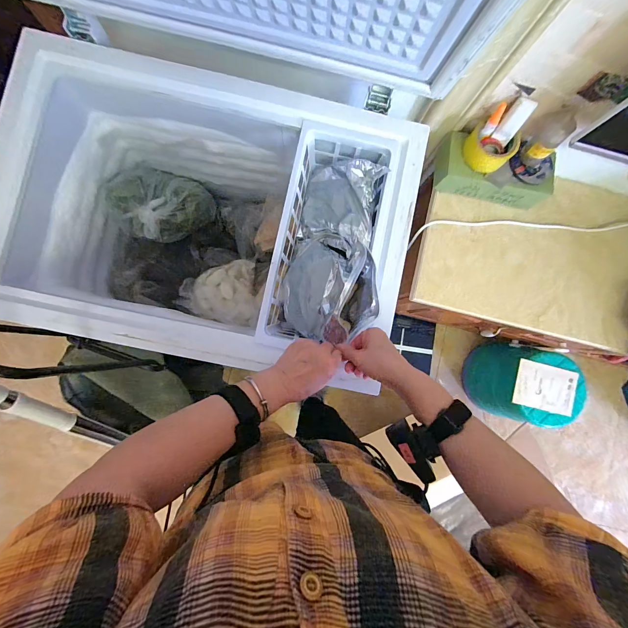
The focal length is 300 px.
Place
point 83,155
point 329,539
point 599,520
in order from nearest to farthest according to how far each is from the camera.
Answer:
point 329,539 < point 83,155 < point 599,520

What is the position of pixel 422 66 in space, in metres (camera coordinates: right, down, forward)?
(0.159, -0.363, 0.445)

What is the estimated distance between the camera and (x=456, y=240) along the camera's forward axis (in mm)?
761

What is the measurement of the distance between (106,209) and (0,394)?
1.558 ft

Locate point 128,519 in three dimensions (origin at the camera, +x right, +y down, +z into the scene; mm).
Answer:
(-134, 148, 220)

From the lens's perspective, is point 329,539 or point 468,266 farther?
point 468,266

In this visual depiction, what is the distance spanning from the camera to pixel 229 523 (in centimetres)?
19.7

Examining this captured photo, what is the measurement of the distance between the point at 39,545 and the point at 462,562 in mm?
274

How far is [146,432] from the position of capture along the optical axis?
0.30 m

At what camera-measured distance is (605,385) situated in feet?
4.39

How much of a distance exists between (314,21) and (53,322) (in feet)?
1.91

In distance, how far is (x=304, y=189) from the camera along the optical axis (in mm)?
620

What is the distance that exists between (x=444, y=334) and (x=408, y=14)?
1139 millimetres

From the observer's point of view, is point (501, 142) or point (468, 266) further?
point (468, 266)

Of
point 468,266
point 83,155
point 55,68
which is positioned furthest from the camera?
point 468,266

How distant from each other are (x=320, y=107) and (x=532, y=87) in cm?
40.0

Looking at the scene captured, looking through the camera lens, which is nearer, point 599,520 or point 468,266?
point 468,266

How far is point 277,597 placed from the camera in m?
0.15

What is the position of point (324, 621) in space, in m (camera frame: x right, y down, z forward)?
(0.005, 0.151, 0.150)

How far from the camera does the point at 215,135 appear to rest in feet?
2.11

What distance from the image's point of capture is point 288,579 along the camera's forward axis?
16.2cm

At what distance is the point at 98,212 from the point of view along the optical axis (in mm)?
703

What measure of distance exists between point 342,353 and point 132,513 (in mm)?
305
